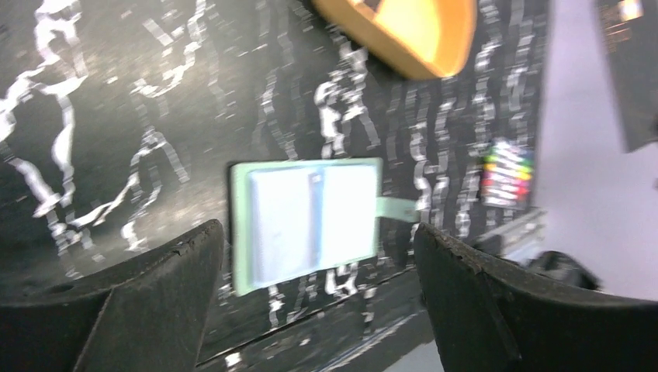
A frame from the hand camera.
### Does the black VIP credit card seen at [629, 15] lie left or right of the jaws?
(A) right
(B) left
A

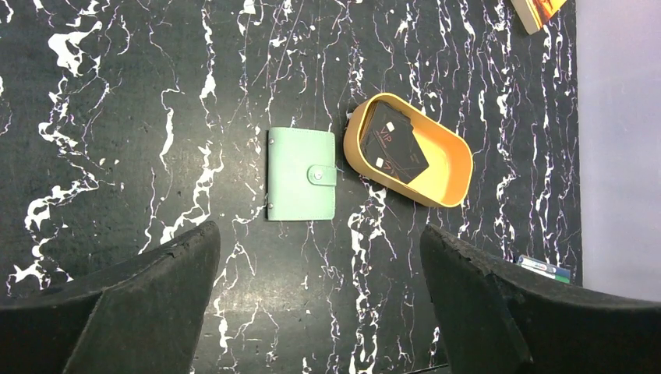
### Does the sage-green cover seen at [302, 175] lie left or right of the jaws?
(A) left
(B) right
A

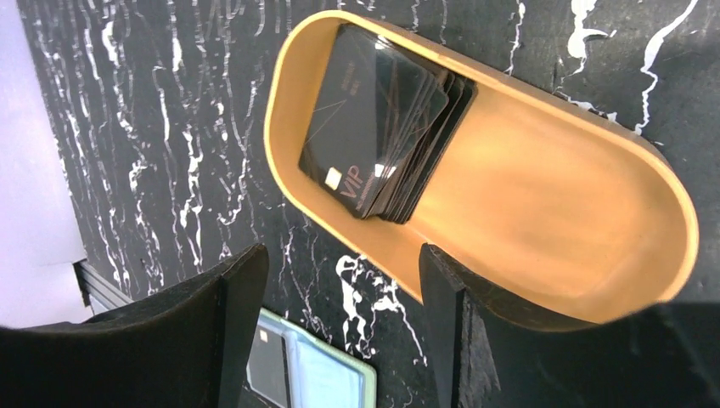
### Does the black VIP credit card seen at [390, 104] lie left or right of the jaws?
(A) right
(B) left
A

